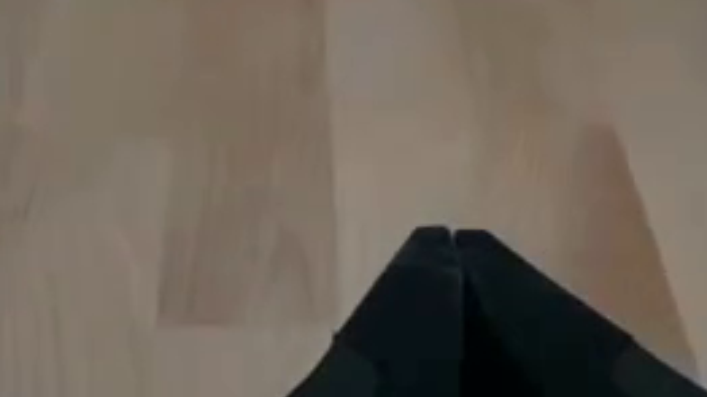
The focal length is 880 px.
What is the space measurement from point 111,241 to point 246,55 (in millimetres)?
75

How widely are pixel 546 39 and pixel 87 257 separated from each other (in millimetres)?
158

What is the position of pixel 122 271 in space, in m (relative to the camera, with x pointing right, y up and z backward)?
(-0.055, -0.017, -0.214)

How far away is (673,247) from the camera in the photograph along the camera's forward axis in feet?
0.774

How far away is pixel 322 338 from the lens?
8.22 inches

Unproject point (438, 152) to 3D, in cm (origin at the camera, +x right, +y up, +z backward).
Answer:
(2.4, 1.3, -24.7)

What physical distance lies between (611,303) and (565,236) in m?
0.022

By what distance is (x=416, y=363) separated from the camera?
7.2 cm

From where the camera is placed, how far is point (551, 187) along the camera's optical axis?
0.244m

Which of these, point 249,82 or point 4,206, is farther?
point 249,82

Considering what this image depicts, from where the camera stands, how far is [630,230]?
0.779ft

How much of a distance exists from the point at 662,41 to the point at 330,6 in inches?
4.41

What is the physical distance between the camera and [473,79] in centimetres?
26.6

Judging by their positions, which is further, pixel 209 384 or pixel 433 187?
pixel 433 187

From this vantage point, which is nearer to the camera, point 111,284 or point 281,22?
point 111,284

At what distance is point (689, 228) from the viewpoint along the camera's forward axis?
240mm

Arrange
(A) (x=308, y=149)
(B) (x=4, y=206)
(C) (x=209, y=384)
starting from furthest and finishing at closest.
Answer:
1. (A) (x=308, y=149)
2. (B) (x=4, y=206)
3. (C) (x=209, y=384)

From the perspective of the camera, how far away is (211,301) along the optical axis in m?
0.212

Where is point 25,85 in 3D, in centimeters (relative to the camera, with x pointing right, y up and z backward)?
(-9.2, 3.2, -24.6)

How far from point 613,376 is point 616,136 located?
0.201 m

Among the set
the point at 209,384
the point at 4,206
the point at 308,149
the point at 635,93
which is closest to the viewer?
the point at 209,384

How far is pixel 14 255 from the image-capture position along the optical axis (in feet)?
0.700

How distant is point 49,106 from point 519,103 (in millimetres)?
136
